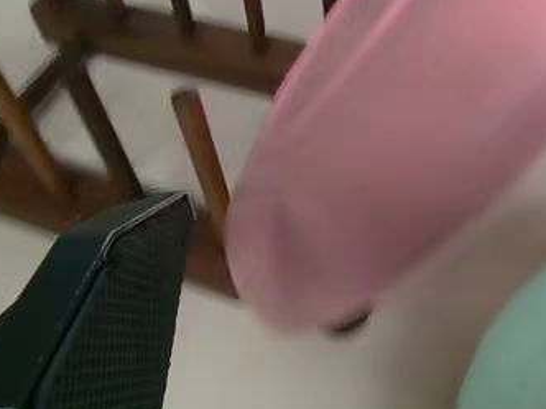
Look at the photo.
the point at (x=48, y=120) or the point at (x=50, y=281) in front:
the point at (x=50, y=281)
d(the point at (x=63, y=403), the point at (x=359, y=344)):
0.176 m
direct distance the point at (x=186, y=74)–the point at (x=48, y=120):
0.067 m
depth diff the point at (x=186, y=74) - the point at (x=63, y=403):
0.262 m
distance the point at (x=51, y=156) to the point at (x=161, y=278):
0.176 m
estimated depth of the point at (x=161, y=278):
0.090 m
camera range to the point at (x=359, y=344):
0.231 m
